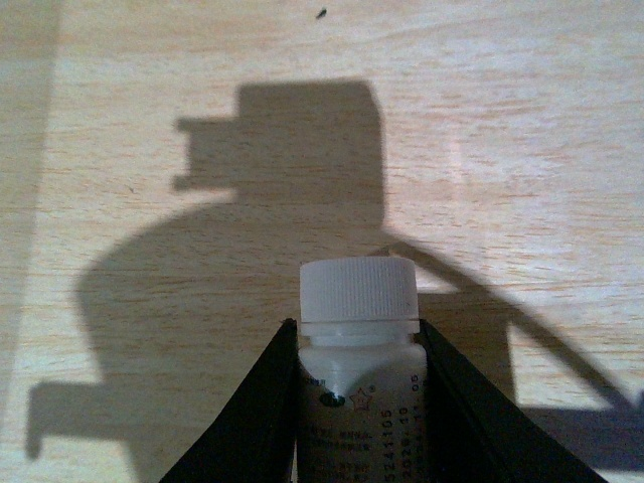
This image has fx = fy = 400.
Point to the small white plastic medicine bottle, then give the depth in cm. (359, 386), 8 centimeters
